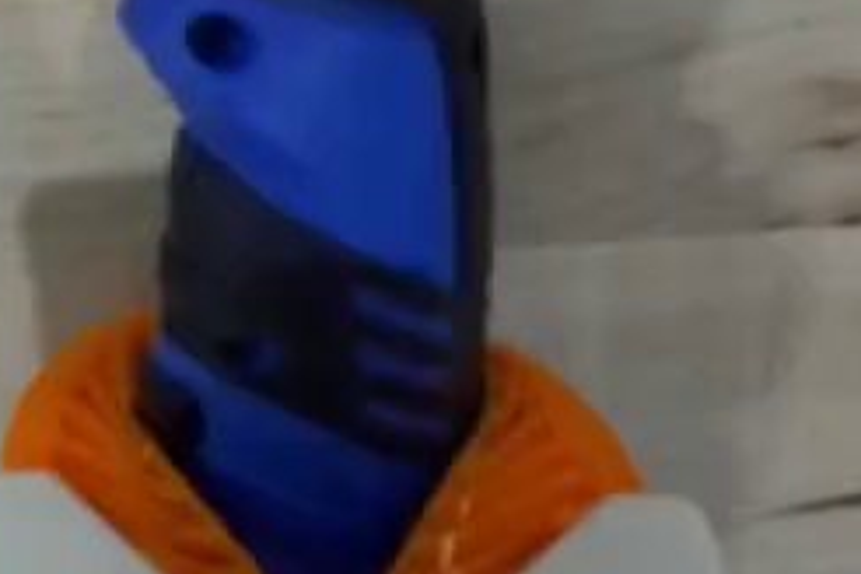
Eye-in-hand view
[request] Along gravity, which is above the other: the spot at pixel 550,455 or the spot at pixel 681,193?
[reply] The spot at pixel 550,455.
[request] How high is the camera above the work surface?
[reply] Around 18.2 cm.
